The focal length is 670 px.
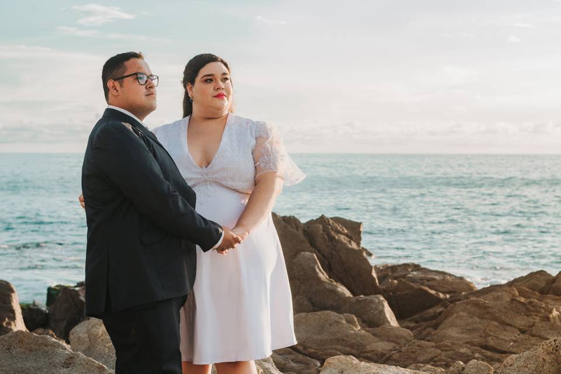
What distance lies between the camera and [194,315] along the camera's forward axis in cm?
361

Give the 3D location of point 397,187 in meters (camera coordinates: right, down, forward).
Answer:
(8.87, 0.07, 50.91)

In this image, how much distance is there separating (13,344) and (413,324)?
585 cm

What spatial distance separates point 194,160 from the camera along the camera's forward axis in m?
3.70

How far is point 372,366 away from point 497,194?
4351cm

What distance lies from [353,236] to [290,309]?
29.4 ft

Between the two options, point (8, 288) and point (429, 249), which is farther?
point (429, 249)

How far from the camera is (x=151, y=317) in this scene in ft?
10.0

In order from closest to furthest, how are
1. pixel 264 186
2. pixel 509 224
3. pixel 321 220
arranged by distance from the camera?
pixel 264 186
pixel 321 220
pixel 509 224

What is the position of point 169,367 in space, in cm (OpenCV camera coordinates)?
(-51, 83, 310)

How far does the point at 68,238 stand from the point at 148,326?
2274cm

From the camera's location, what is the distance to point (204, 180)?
368cm

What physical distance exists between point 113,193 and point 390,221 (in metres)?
27.4

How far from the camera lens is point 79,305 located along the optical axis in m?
10.9

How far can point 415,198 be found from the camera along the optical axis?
41.7 metres

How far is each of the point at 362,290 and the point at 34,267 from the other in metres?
11.3

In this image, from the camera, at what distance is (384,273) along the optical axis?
1307 cm

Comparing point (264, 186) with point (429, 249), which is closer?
point (264, 186)

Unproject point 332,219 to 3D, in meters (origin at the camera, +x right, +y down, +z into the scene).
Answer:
(1.00, 0.63, 13.03)

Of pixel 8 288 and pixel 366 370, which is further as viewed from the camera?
pixel 8 288

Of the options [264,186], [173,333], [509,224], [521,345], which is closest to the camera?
[173,333]

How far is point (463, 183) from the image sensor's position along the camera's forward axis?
55250 millimetres

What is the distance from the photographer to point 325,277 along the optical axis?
8914mm
